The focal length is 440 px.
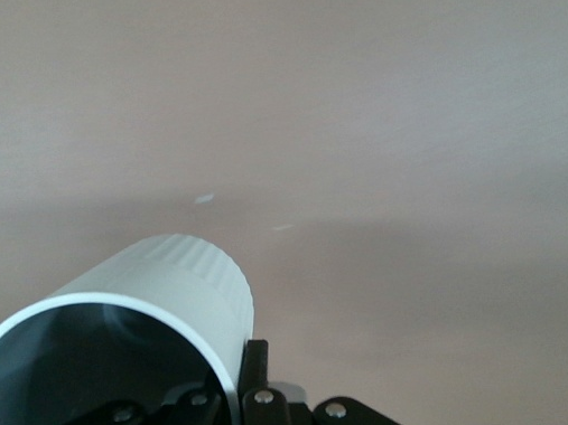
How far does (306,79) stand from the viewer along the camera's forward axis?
0.327 metres

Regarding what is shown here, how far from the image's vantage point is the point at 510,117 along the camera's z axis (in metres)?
0.327

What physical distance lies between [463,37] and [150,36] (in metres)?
0.234

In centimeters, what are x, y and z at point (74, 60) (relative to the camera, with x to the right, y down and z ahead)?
(-16.3, -11.8, 32.8)

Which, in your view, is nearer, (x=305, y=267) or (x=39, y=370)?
(x=39, y=370)

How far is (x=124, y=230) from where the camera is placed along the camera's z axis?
1.128 ft

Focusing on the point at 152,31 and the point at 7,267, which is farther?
the point at 7,267

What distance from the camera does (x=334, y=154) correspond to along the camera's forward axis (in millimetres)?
334

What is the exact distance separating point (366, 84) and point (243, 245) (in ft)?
0.512

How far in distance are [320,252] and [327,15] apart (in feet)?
0.592

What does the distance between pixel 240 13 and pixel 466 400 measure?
354 mm

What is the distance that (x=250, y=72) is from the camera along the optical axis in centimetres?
32.7

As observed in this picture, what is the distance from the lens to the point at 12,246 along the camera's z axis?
1.139 feet

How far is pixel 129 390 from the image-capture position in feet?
0.632

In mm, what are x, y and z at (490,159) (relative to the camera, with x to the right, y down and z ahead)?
(156, -40, 331)

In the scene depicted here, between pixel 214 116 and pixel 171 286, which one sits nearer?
pixel 171 286

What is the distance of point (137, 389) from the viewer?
0.196 metres
